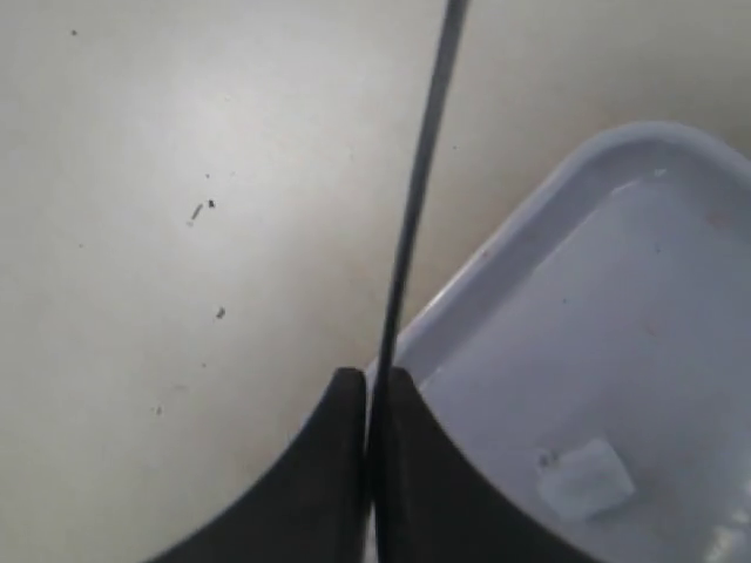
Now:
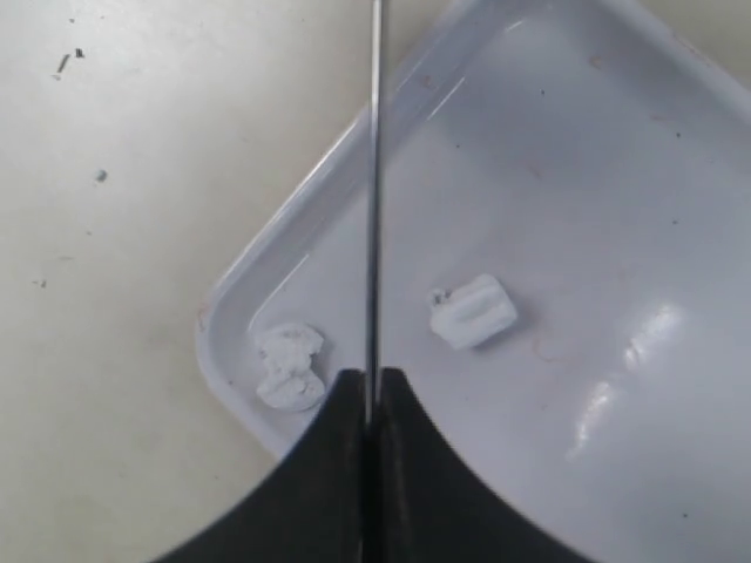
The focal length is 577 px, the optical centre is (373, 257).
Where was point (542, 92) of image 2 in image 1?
[654, 250]
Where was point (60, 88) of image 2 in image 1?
[191, 233]
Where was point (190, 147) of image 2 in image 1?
[301, 289]
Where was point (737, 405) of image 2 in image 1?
out of view
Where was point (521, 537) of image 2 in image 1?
on the gripper
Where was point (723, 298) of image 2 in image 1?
out of view
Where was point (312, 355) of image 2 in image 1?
hidden
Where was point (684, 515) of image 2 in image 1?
out of view
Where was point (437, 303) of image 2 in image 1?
[543, 465]
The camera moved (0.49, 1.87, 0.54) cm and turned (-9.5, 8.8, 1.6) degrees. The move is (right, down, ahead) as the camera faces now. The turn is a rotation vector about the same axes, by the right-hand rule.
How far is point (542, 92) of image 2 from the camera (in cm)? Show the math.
Same point in image 1: (654, 250)
Lens distortion: small
With the camera's turn undone = (654, 250) rotated by (9.5, -8.8, -1.6) degrees = (553, 150)
Shift in y = 150 - 92 = 58 px
Pixels from centre = 150 - 257 = -107 px
Depth = (focal length × move down - pixels from centre × move ahead) / shift = (577 × 1.87 - (-107) × 0.54) / 58 = (1078.99 - (-57.78)) / 58 = 1136.77 / 58 = 19.6 cm
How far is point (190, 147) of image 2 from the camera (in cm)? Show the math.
Same point in image 1: (301, 289)
Lens distortion: small
With the camera's turn undone = (301, 289) rotated by (9.5, -8.8, -1.6) degrees = (207, 196)
Shift in y = 196 - 147 = 49 px
Pixels from centre = 196 - 257 = -61 px
Depth = (focal length × move down - pixels from centre × move ahead) / shift = (577 × 1.87 - (-61) × 0.54) / 49 = (1078.99 - (-32.94)) / 49 = 1111.93 / 49 = 22.7 cm
